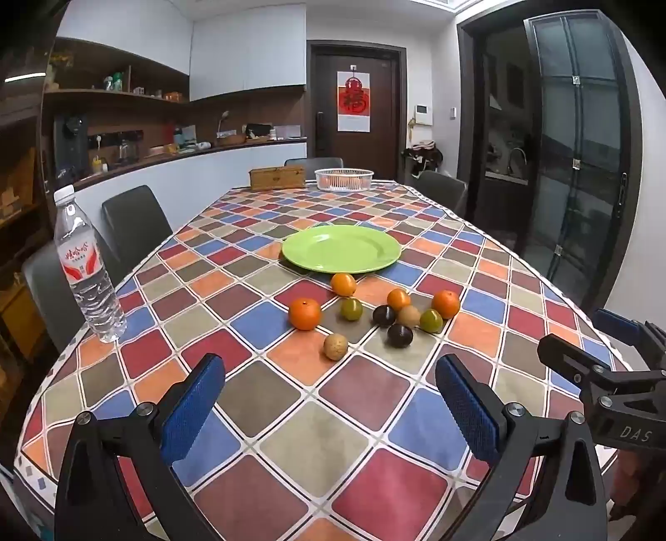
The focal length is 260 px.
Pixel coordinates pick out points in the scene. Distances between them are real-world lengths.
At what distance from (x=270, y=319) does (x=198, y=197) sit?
6.114 feet

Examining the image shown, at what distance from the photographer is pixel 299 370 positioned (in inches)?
9.82

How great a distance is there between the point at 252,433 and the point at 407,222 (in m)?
0.620

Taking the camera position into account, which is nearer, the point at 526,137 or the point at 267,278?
the point at 267,278

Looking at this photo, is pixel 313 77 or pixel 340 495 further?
pixel 313 77

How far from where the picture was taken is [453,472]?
146mm

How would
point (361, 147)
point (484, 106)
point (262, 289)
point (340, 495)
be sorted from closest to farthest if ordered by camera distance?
1. point (340, 495)
2. point (262, 289)
3. point (484, 106)
4. point (361, 147)

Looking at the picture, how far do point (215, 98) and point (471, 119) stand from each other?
2156mm

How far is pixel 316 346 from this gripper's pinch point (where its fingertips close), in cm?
15.5

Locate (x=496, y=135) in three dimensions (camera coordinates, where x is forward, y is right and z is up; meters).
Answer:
(2.068, 1.873, 1.651)

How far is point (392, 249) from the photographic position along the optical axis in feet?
1.522

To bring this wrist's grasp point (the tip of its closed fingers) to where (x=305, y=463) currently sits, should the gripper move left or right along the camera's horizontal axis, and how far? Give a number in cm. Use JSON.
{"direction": "left", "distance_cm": 1.9}

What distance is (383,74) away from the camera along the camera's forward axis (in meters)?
1.956

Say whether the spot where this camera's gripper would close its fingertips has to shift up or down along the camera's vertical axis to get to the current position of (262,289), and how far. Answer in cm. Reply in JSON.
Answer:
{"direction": "up", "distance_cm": 2.5}

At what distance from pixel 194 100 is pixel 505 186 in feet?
9.551

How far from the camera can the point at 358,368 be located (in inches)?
9.89

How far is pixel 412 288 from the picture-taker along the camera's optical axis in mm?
380

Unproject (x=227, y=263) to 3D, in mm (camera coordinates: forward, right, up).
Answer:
(459, -194, 37)

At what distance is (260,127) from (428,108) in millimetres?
1666

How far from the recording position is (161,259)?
49.3cm

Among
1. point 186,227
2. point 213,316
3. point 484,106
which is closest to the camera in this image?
point 213,316

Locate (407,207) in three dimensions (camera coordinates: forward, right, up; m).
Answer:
(0.811, 0.262, 0.253)

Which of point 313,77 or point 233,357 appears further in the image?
point 313,77

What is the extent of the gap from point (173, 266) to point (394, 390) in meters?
0.472

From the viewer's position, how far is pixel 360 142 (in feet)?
7.683

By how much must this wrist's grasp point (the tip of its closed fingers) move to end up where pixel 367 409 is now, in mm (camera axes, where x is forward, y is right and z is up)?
(78, 34, -79)

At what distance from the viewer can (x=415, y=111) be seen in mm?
2026
